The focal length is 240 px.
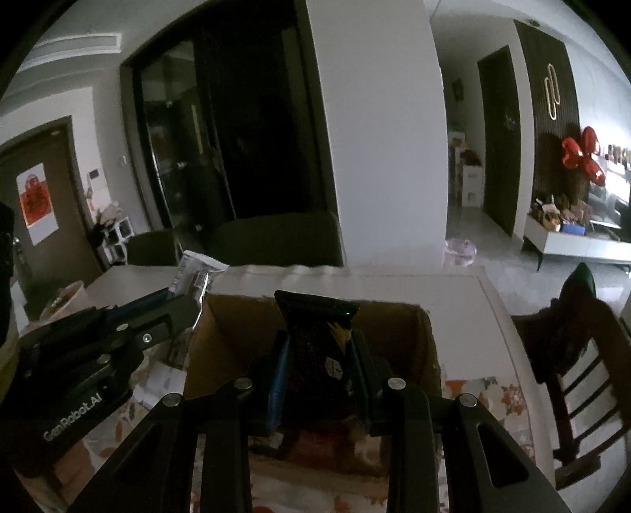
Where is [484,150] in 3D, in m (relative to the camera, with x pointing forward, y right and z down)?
(2.322, 2.144, -1.570)

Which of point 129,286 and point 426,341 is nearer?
point 426,341

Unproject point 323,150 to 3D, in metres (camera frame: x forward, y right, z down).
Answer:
(1.109, 0.021, -0.602)

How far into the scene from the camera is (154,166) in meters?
1.44

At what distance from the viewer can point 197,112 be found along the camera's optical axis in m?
1.20

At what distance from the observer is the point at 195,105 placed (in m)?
1.17

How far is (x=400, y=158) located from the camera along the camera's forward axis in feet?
3.46

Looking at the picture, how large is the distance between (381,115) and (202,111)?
110.6 centimetres

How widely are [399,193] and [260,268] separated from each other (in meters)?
0.88

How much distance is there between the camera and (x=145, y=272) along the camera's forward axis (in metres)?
0.72

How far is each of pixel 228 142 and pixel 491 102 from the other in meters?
2.92

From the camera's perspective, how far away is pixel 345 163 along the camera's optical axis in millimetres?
1122

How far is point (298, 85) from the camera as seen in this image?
1041 millimetres

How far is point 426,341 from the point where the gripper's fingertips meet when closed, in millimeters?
96

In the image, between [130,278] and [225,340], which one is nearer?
[225,340]

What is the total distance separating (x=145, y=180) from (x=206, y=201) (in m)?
0.62

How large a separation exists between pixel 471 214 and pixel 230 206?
2780 millimetres

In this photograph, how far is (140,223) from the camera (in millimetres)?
1633

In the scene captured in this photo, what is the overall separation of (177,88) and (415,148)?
5.208ft

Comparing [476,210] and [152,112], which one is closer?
[152,112]

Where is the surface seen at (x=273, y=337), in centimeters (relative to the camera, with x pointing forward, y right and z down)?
(25.6, -4.9, 7.1)

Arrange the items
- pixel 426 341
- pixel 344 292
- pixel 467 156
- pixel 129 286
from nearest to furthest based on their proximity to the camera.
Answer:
pixel 426 341 → pixel 344 292 → pixel 129 286 → pixel 467 156

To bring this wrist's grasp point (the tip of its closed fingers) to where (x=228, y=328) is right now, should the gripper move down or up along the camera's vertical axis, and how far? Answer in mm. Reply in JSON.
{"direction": "down", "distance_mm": 31}

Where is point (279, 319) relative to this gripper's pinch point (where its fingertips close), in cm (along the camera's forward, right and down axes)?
(10.8, -4.0, 1.1)

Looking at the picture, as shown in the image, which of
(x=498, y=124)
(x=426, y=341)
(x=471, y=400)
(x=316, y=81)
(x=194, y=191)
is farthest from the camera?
(x=498, y=124)

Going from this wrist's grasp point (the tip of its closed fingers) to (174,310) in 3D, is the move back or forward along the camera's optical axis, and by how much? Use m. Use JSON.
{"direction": "back", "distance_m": 0.019}

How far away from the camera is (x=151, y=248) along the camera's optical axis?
75.4 centimetres
